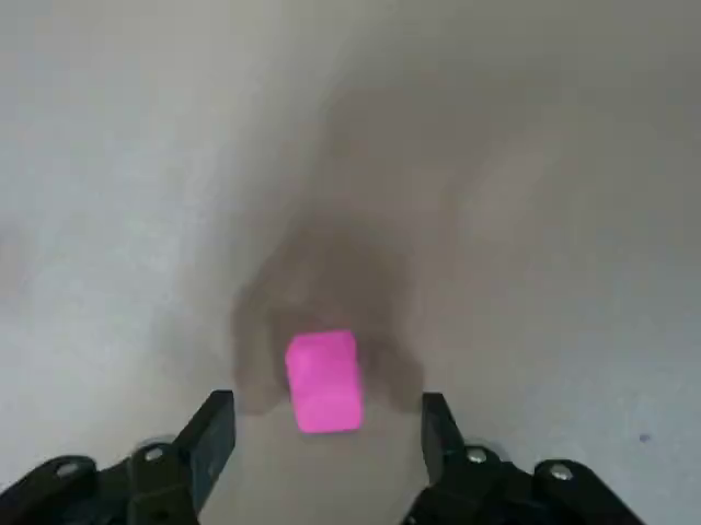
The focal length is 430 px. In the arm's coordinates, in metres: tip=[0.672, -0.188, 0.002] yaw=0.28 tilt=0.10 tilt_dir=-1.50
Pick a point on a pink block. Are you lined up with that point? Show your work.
Pink block: at (324, 382)
Going straight down, the gripper lands at: (329, 406)
Error right in the image ≈ -0.001 m
Error up in the image ≈ 0.016 m
Image right, in the arm's axes = (cos(yaw), sin(yaw)) = (cos(0.28), sin(0.28)) = (0.961, 0.276)
Image up, in the arm's axes = (-sin(yaw), cos(yaw)) = (-0.276, 0.961)
Move = error right · image right + error up · image up = -0.001 · (0.961, 0.276) + 0.016 · (-0.276, 0.961) = (-0.005, 0.015) m
Target = tip + move = (0.672, -0.188) + (-0.005, 0.015) = (0.667, -0.173) m
Length of the move = √((-0.005)² + 0.015²) = 0.016 m
Lined up (within 0.02 m)? 0.016 < 0.02, so yes
